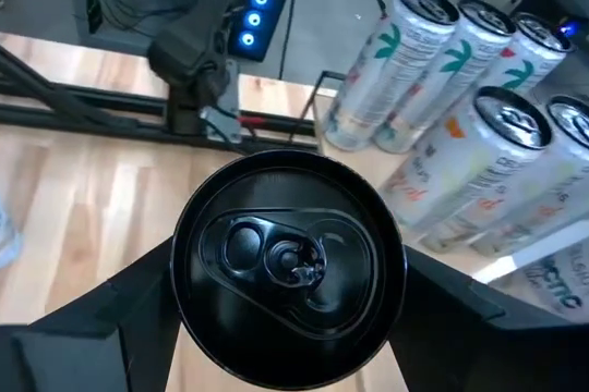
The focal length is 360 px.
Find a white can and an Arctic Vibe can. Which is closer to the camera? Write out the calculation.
White can: at (557, 283), depth ≈ 24.7 cm
Arctic Vibe can: at (492, 136), depth ≈ 20.9 cm
Compare the depths: 20.9 < 24.7
Closer: Arctic Vibe can
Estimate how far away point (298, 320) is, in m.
0.085
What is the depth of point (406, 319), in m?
0.083
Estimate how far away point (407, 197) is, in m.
0.272
